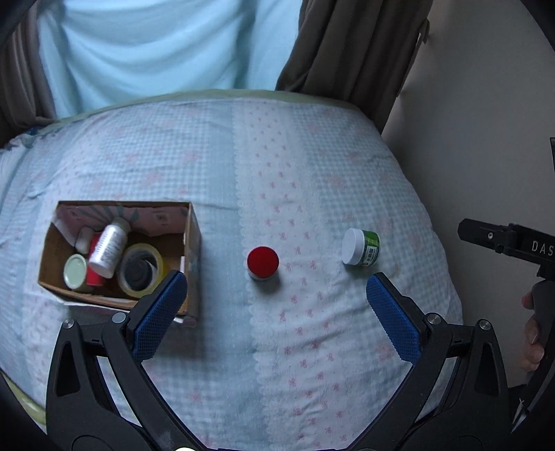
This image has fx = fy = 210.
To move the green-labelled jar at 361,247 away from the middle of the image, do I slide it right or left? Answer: right
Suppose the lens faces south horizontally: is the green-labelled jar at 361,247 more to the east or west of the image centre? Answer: west
